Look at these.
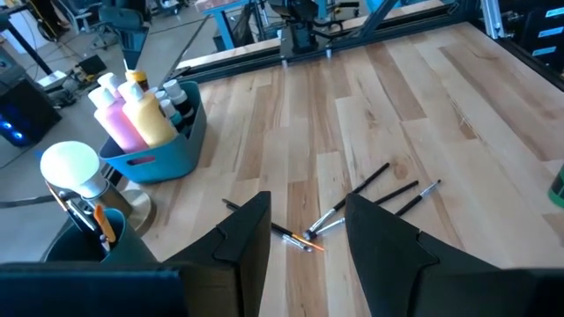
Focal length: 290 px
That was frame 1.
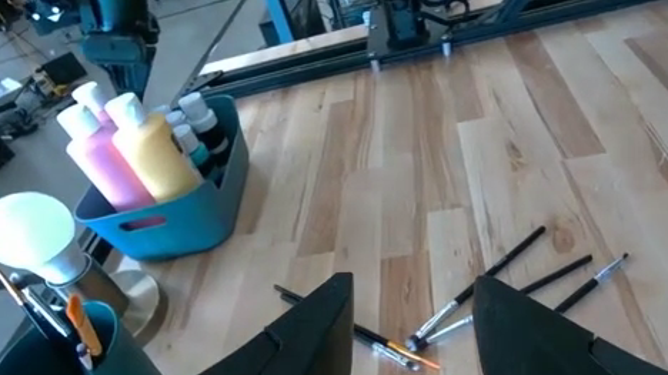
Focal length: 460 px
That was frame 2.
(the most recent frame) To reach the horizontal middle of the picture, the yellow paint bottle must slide right.
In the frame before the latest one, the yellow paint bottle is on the left.
